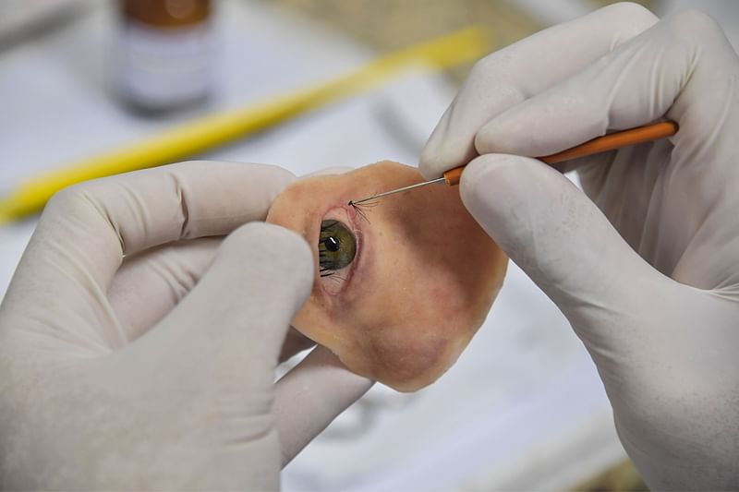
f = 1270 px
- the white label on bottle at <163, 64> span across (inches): 1.7
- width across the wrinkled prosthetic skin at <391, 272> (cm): 6.3
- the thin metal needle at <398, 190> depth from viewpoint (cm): 35.1
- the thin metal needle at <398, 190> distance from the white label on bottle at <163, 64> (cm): 26.4
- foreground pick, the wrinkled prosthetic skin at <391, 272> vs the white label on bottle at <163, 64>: wrinkled prosthetic skin
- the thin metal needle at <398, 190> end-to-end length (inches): 1.1
